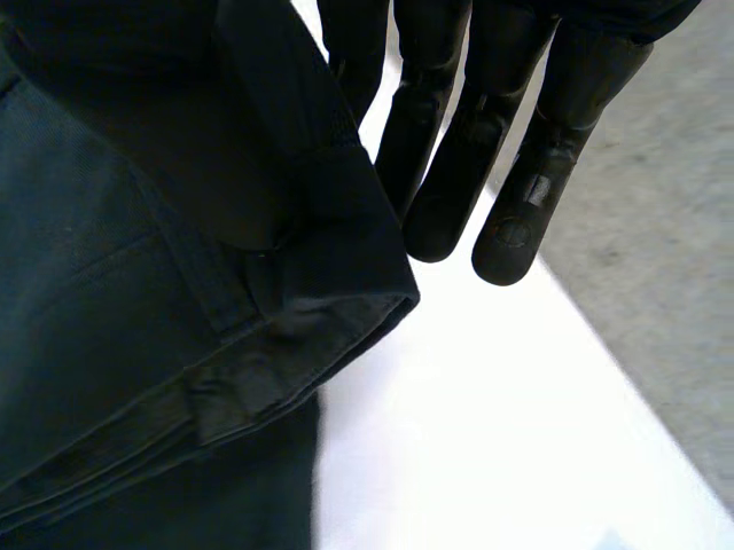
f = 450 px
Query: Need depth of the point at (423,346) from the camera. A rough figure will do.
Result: Approx. 0.36 metres
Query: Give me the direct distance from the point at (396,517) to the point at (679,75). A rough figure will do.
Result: Approx. 0.54 metres
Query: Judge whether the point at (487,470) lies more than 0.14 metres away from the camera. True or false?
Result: True
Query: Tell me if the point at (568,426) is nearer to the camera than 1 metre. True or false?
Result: True
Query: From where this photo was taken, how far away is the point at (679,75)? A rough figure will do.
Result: Approx. 0.49 metres
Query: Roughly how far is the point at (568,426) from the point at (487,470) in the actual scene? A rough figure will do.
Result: Approx. 0.14 metres
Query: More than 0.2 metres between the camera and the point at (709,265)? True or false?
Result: True
